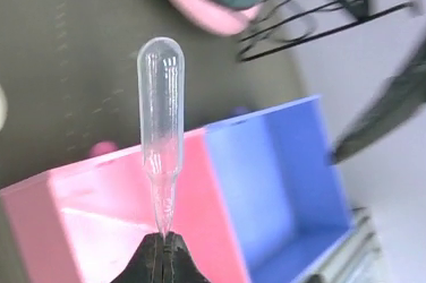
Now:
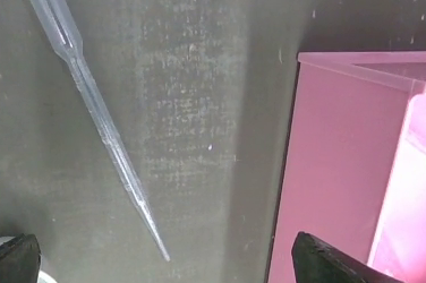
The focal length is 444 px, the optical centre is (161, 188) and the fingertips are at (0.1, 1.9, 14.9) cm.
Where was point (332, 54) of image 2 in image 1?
[19, 184]
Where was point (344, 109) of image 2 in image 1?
[30, 209]
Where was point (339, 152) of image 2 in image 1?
[41, 235]
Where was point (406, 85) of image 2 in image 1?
[42, 177]
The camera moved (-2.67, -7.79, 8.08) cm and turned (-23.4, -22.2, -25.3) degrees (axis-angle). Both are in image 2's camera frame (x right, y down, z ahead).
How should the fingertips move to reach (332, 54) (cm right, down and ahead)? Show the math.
Match in image 1: (19, 184)
Lens distortion: small
Without the rotation = (19, 184) rotated by (23.4, 22.2, 25.3) degrees = (246, -29)
Shift in x = 246 − 332 = -86 px
Pixels from centre = 246 − 161 = 85 px
Depth = (focal length × move right − pixels from centre × move ahead) ÷ shift = (444 × (-2.67) − 85 × 8.08) ÷ (-86) = (-1185.48 − 686.8) ÷ (-86) = -1872.28 ÷ (-86) = 21.8 cm
Right of the camera = (x − centre x) × depth ÷ focal length = (332 − 161) × 21.8 ÷ 444 = 8.4 cm
Down from the camera = (y − centre y) × depth ÷ focal length = (54 − 188) × 21.8 ÷ 444 = -6.6 cm
From the fingertips = (right, down, depth) − fingertips = (8.4, -6.6, 21.8) − (0.1, 1.9, 14.9) = (8.3, -8.5, 6.9) cm
Between the fingers? no
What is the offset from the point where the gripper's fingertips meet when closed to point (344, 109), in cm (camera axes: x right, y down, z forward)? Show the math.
Match in image 1: (30, 209)
Lens distortion: small
Without the rotation = (30, 209) rotated by (23.4, 22.2, 25.3) degrees = (245, 3)
Shift in y = 3 − 109 = -106 px
Pixels from centre = 3 − 188 = -185 px
Depth = (focal length × move down − pixels from centre × move ahead) ÷ shift = (444 × (-7.79) − (-185) × 8.08) ÷ (-106) = (-3458.76 − (-1494.8)) ÷ (-106) = -1963.96 ÷ (-106) = 18.5 cm
Right of the camera ≈ 7.8 cm
Down from the camera ≈ -3.4 cm
From the fingertips = (right, down, depth) − fingertips = (7.8, -3.4, 18.5) − (0.1, 1.9, 14.9) = (7.7, -5.3, 3.6) cm
Between the fingers? no
